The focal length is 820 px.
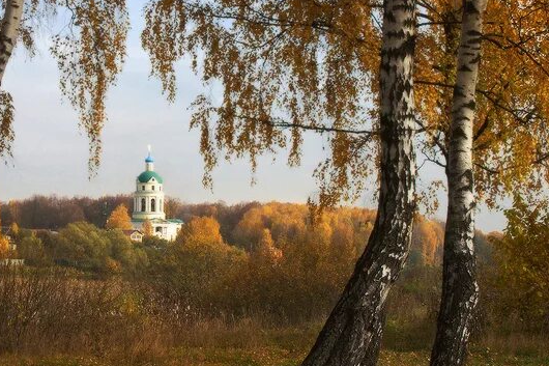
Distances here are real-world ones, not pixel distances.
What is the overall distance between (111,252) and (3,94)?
2191cm

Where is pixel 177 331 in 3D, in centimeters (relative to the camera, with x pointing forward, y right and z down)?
(1508, -178, 270)

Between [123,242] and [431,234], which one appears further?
[431,234]

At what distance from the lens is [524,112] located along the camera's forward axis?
34.8ft

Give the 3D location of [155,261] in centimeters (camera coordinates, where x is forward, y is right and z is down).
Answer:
(2685, -390, 258)

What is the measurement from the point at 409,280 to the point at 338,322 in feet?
59.3

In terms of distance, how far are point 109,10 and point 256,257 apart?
1440 centimetres

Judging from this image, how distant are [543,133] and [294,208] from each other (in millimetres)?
39624

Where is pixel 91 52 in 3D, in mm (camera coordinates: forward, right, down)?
(8846, -2021, -1445)

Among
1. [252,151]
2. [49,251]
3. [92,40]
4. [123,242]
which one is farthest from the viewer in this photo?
[123,242]

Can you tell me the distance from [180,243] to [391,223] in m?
22.2

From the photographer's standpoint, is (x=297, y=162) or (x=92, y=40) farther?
(x=297, y=162)

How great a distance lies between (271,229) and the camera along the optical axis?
153ft

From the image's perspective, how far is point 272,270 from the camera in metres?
22.0

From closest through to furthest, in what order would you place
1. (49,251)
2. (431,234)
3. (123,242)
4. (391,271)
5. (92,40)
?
(391,271)
(92,40)
(49,251)
(123,242)
(431,234)

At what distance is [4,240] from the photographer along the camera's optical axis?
1375cm

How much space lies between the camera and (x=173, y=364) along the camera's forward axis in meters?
11.4

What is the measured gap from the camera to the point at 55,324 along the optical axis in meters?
13.8

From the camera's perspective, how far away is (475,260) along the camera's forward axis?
8.82 meters

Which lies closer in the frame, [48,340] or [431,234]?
[48,340]

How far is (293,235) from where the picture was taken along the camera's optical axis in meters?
26.3

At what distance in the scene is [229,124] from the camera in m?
11.3

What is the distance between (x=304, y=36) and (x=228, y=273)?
42.2 ft
